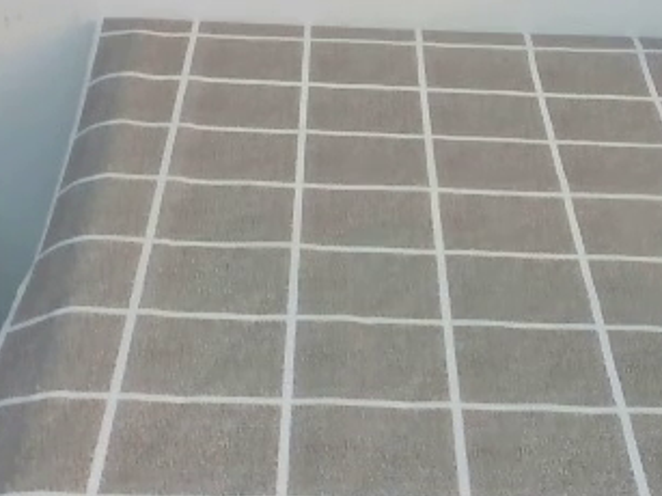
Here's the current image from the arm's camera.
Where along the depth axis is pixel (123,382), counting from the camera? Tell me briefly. Pixel (123,382) has a depth from the camera of 402 mm.
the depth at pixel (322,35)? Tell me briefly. The estimated depth of pixel (322,35) from the camera is 603 mm.
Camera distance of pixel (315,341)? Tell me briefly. Relative to the camera, pixel (315,341) sits at a depth of 418 mm.
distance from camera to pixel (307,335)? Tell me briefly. Pixel (307,335) lies at roughly 421 mm from the camera.
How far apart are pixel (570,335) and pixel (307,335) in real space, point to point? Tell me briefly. The distance separating pixel (570,335) and pixel (307,335) is roughly 86 mm.
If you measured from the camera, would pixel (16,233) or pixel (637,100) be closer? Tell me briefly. Comparing pixel (16,233) with pixel (637,100), the nearer to the camera is pixel (637,100).
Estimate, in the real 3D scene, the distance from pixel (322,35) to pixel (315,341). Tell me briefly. Straight-line distance, pixel (322,35) to pixel (315,341): 225 mm.
